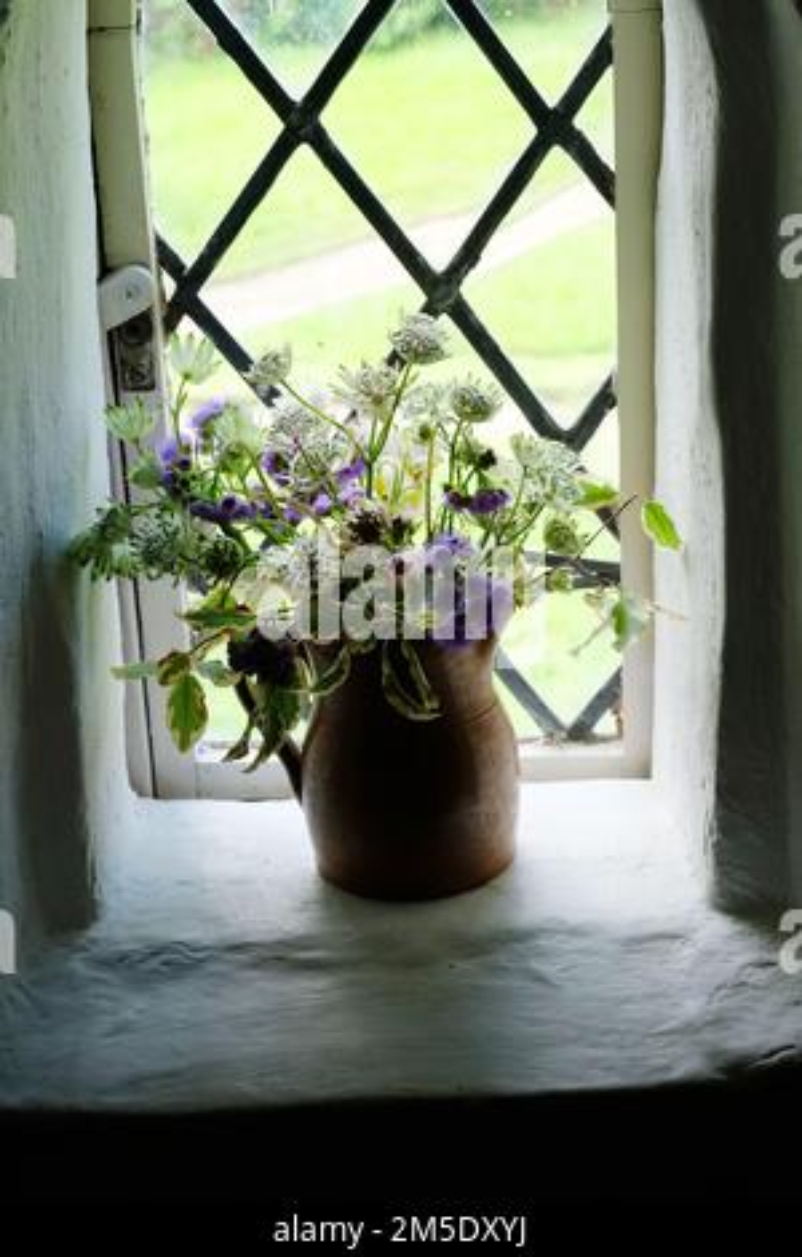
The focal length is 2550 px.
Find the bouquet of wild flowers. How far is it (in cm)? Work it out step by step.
Location: (346, 530)
Endpoints: (73, 552), (661, 509)
Size in pixels = √((661 − 73)² + (552 − 509)²) = 590 px
Real size ≈ 37.8 cm
Depth = focal length × real size ÷ size in pixels = 2550 × 37.8 ÷ 590 = 163.4 cm
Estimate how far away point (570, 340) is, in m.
1.80
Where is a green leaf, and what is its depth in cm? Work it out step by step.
Location: (402, 694)
Endpoints: (383, 648), (423, 720)
Size in pixels = √((423 − 383)² + (720 − 648)²) = 82 px
Real size ≈ 5.2 cm
Depth = focal length × real size ÷ size in pixels = 2550 × 5.2 ÷ 82 = 161.7 cm
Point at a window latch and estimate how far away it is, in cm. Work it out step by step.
Location: (129, 324)
Endpoints: (124, 268), (137, 391)
Size in pixels = √((137 − 124)² + (391 − 268)²) = 124 px
Real size ≈ 8.6 cm
Depth = focal length × real size ÷ size in pixels = 2550 × 8.6 ÷ 124 = 176.9 cm
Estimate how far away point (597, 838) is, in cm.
178.1
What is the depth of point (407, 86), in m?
1.75
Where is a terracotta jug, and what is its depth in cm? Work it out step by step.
Location: (410, 782)
Endpoints: (370, 897), (461, 645)
Size in pixels = √((461 − 370)² + (897 − 645)²) = 268 px
Real size ≈ 17.5 cm
Depth = focal length × real size ÷ size in pixels = 2550 × 17.5 ÷ 268 = 166.5 cm
